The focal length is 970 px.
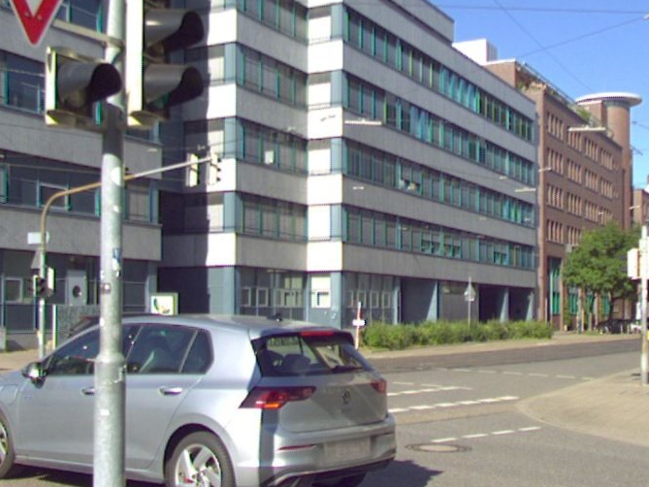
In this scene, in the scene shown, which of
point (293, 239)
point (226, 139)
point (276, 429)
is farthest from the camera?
point (293, 239)

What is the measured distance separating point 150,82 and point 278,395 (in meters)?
2.81

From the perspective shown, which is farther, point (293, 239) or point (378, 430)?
point (293, 239)

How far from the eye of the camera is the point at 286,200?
5441 cm

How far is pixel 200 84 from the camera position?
187 inches

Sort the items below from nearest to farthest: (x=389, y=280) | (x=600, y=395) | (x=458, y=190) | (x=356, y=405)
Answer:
(x=356, y=405), (x=600, y=395), (x=389, y=280), (x=458, y=190)

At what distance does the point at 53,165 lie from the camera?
40316mm

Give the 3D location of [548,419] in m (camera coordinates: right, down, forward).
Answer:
(3.50, 2.67, 14.96)

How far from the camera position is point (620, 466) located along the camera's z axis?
33.1 feet

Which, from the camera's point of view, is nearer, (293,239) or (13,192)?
(13,192)

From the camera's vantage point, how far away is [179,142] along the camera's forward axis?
169 ft

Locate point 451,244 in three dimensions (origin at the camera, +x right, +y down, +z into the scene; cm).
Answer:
(930, 14, 7078)

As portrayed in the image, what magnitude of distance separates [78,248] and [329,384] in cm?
3570

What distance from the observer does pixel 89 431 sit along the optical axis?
7667mm

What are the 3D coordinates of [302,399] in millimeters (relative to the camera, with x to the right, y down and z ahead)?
(-157, 1065, 6765)

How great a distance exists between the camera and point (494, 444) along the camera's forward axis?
467 inches

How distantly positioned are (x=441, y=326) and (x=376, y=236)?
282 inches

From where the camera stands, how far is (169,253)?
51.6 m

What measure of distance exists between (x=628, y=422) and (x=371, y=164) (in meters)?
45.6

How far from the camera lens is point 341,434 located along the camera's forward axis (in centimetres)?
698

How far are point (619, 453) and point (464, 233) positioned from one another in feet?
204

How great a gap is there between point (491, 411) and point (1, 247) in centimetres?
2651

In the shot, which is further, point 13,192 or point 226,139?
point 226,139
